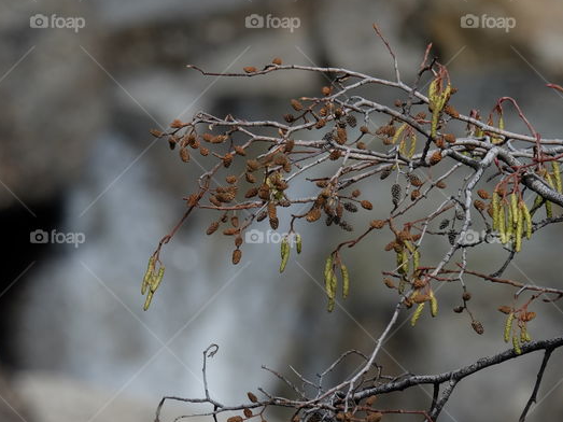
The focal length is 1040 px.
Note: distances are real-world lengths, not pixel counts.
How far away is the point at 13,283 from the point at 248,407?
854 cm

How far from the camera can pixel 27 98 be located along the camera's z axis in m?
9.78

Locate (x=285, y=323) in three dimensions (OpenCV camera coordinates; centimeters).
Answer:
(4, 107, 990)

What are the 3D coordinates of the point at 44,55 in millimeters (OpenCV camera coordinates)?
(-2269, -1490, 9926)

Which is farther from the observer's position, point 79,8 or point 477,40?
point 477,40

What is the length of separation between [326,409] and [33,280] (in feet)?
28.2

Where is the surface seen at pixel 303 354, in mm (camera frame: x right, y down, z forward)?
(196, 1311, 9530)

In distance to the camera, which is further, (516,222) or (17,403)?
(17,403)

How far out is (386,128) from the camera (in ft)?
8.23

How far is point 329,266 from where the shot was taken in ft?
8.31

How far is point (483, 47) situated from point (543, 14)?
0.80 metres

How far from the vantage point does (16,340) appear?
10852mm

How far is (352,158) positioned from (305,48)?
10.6 m

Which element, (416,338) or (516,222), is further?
(416,338)

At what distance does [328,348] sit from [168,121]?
12.4 ft

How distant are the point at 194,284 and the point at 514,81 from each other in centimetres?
394

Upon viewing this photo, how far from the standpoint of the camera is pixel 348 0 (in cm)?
1329

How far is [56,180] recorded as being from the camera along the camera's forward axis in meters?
10.2

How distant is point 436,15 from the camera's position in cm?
1257

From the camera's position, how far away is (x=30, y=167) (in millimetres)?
9919

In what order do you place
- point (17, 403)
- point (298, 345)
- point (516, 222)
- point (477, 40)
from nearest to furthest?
point (516, 222) < point (17, 403) < point (298, 345) < point (477, 40)

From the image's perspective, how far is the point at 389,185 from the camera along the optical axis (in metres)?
9.24

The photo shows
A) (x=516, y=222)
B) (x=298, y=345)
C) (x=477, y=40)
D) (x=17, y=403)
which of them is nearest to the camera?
(x=516, y=222)
